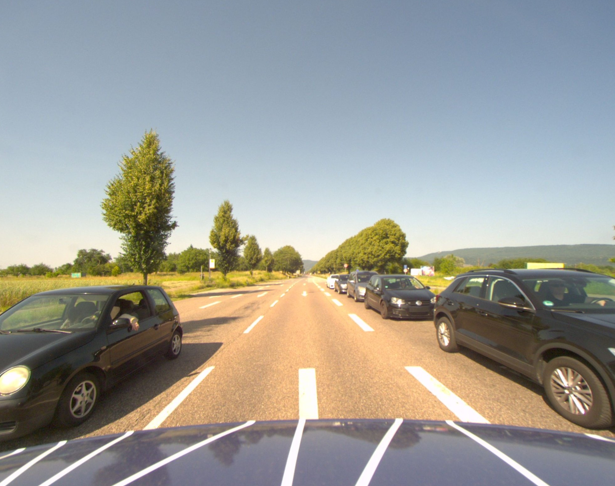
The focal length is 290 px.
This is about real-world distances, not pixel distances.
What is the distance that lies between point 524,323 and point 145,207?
1905cm

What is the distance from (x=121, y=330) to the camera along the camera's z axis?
399cm

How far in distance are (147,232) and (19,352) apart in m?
17.1

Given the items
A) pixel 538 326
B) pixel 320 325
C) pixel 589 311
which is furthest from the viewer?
pixel 320 325

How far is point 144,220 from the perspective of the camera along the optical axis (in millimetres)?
17371

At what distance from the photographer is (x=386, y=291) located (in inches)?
384

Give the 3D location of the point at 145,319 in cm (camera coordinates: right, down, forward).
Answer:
(-295, 139, 504)

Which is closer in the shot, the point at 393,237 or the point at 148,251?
the point at 148,251

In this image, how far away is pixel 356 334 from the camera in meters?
7.48

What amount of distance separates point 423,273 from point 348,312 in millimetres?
60828

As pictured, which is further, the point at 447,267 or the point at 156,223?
the point at 447,267

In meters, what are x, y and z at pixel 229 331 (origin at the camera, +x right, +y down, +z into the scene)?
(-2.30, 2.63, 8.24)

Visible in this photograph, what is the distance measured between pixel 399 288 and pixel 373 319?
165 centimetres

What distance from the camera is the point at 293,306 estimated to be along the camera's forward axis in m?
13.8

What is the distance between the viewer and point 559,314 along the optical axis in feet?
13.6

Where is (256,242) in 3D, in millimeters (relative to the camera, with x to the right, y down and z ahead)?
(-10587, -21, 59753)

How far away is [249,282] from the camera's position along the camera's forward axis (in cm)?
4411

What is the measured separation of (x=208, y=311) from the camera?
12612mm

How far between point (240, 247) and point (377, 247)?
1774 inches

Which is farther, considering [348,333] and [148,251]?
[148,251]

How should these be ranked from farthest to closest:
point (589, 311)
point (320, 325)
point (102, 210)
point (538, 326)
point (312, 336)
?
point (102, 210) > point (320, 325) > point (312, 336) > point (589, 311) > point (538, 326)

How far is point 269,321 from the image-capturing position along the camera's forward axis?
983cm

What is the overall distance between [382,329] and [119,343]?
21.9ft
